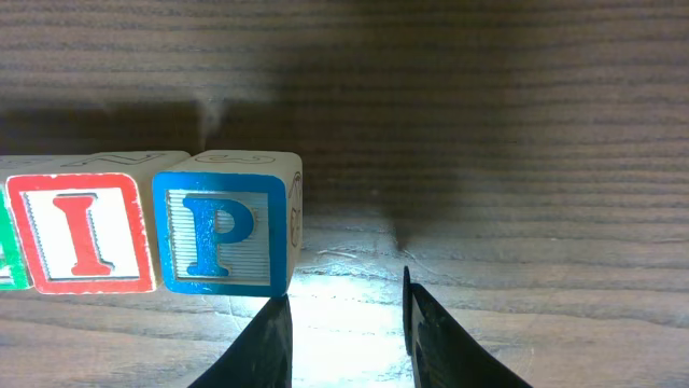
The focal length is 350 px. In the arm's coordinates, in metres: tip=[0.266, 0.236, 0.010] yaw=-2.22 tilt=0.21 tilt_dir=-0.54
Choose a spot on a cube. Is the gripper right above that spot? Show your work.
Cube: pixel (228, 193)
Where the gripper would land: (342, 284)
Error right in the image ≈ -0.024 m
Error up in the image ≈ 0.038 m
Image right, in the arm's axes = (cos(yaw), sin(yaw)) = (cos(-2.22), sin(-2.22)) = (-0.605, -0.797)
Image up, in the arm's axes = (-sin(yaw), cos(yaw)) = (0.797, -0.605)
Move = error right × image right + error up × image up = -0.024 × (-0.605, -0.797) + 0.038 × (0.797, -0.605) = (0.045, -0.004) m
New position = tip + move = (0.266, 0.236) + (0.045, -0.004) = (0.311, 0.232) m
Length of the move = √(0.045² + (-0.004)²) = 0.045 m
Lined up (within 0.02 m)? 0.045 ≥ 0.02, so no
